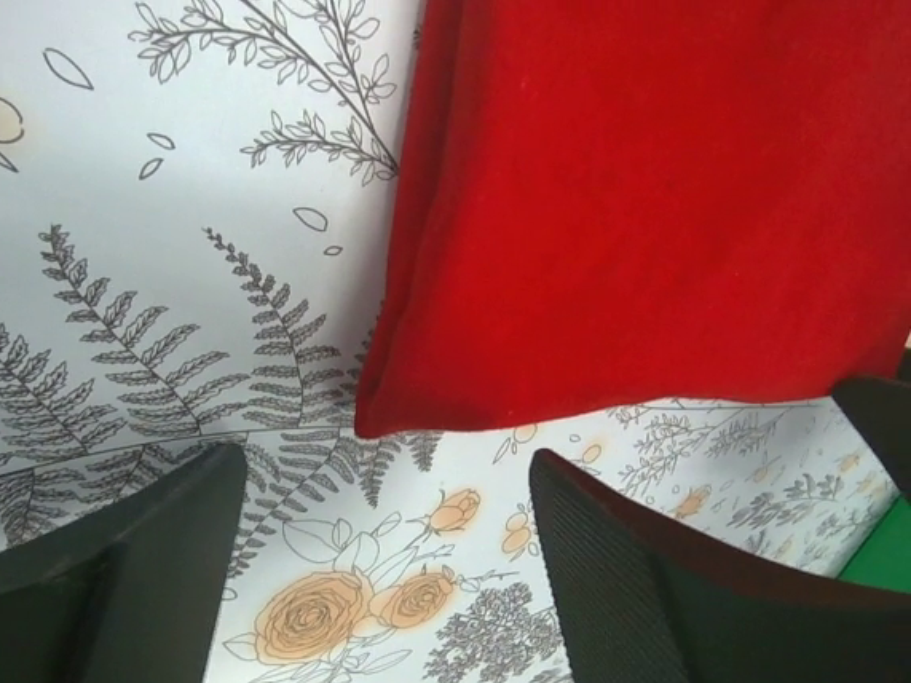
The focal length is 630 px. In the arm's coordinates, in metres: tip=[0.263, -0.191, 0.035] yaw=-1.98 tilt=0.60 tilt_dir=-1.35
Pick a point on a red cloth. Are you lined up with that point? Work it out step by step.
Red cloth: pixel (653, 193)
Spot straight below the gripper: (360, 434)
Offset right in the image ≈ 0.084 m
Offset up in the image ≈ 0.051 m
Image right, in the arm's axes = (cos(yaw), sin(yaw)) = (cos(-1.98), sin(-1.98)) = (-0.398, -0.917)
Image up, in the arm's axes = (-sin(yaw), cos(yaw)) = (0.917, -0.398)
Move = offset right × image right + offset up × image up = 0.084 × (-0.398, -0.917) + 0.051 × (0.917, -0.398) = (0.013, -0.097) m
Goal = tip + move = (0.263, -0.191) + (0.013, -0.097) = (0.276, -0.288) m
Length of the move = √(0.013² + (-0.097)²) = 0.098 m
Lined up (within 0.02 m)? 0.098 ≥ 0.02, so no
